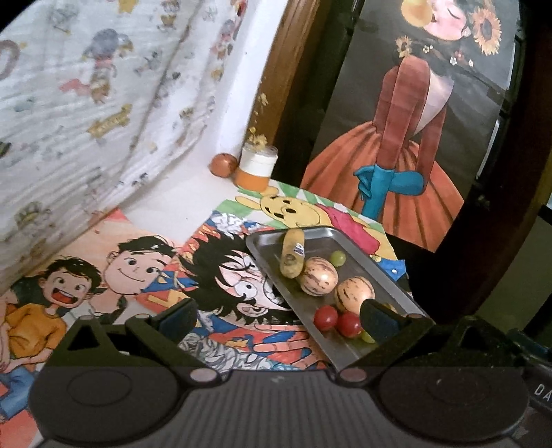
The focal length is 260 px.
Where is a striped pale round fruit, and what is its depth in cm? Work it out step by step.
Pixel: (319, 277)
Endpoints: (311, 295), (326, 260)
Apparent size = √((326 − 311)² + (295 − 260)²) = 38 px
Real size ≈ 4.8 cm
Depth = focal length × real size ÷ apparent size = 260 × 4.8 ÷ 38 = 32.8 cm
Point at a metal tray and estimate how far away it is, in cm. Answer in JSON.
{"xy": [323, 240], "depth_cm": 45.4}
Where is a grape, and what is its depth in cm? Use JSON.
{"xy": [324, 321], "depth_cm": 27.1}
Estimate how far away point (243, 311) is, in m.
0.274
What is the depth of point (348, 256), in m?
0.431
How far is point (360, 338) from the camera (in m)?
0.282
